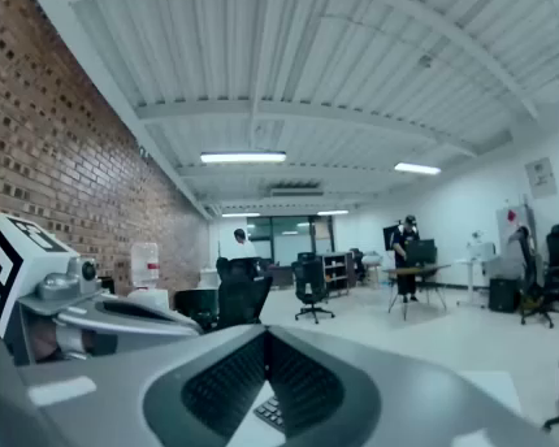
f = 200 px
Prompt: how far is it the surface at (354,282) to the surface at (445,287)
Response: 6.9 ft

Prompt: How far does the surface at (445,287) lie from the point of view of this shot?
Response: 11.6 ft

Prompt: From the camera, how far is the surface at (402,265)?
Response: 10.1 ft

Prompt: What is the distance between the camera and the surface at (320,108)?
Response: 7.4 ft

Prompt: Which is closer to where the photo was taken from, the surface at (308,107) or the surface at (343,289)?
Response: the surface at (308,107)

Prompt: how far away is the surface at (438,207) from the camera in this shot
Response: 12.7 ft

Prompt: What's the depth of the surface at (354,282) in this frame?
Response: 14.6 ft

